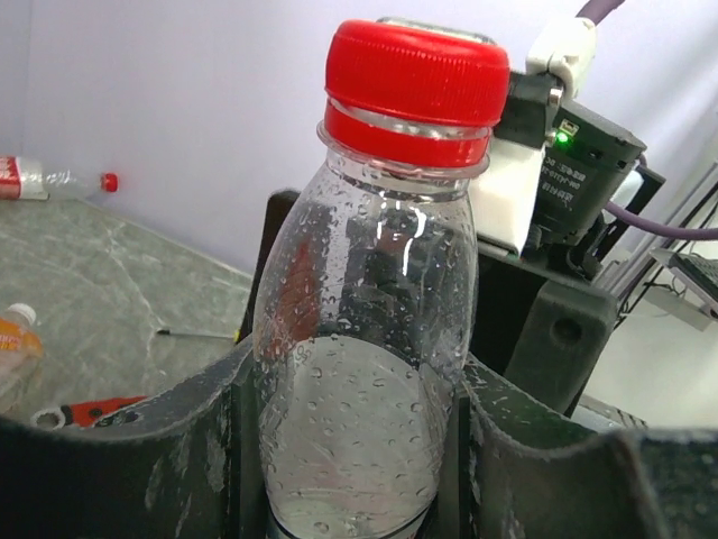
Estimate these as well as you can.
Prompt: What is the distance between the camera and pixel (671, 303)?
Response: ~81 centimetres

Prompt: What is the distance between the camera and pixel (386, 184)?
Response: ~8 centimetres

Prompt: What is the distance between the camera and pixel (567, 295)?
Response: ~13 centimetres

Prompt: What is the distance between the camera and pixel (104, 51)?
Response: ~75 centimetres

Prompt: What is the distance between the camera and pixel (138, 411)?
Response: ~8 centimetres

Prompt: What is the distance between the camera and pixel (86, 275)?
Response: ~68 centimetres

